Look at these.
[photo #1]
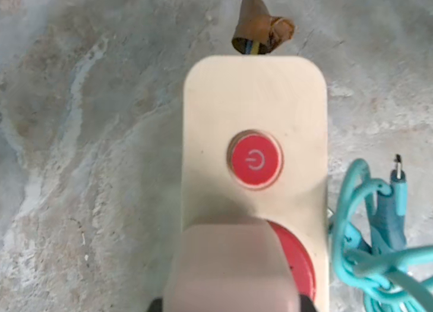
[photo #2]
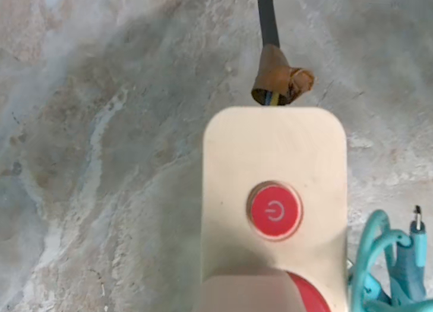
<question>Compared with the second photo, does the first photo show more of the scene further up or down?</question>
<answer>down</answer>
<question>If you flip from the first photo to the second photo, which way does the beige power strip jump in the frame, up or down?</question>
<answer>down</answer>
